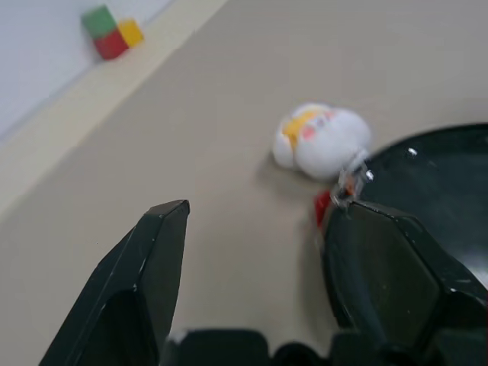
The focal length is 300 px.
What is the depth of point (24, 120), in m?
0.476
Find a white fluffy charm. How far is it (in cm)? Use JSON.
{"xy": [321, 140], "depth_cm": 19.8}
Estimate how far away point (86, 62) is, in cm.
55.7
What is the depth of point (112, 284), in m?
0.061
